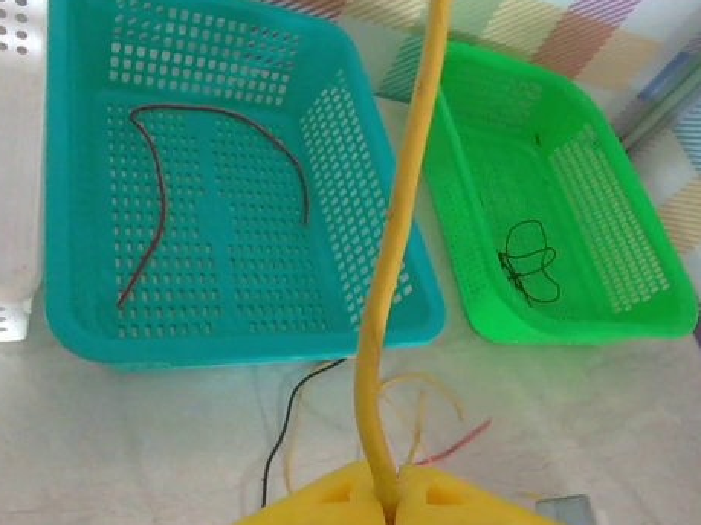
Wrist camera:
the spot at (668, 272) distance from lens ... 62.0cm.
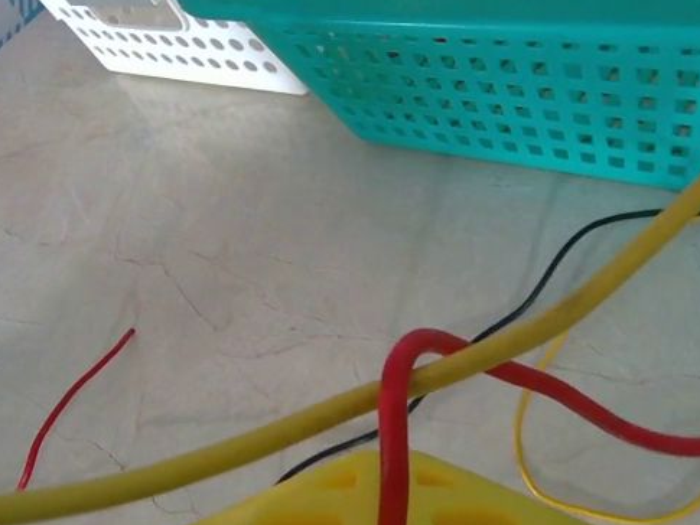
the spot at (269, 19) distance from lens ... 18.9cm.
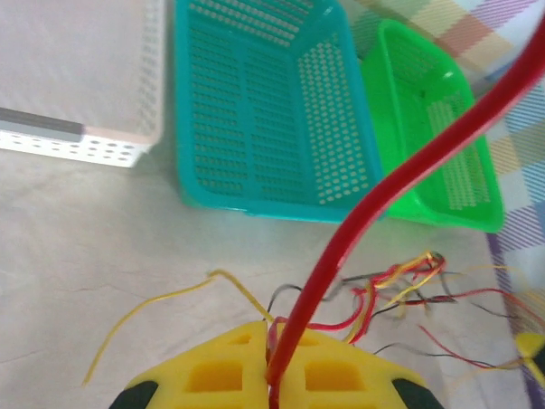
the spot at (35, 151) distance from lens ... 32.8cm.
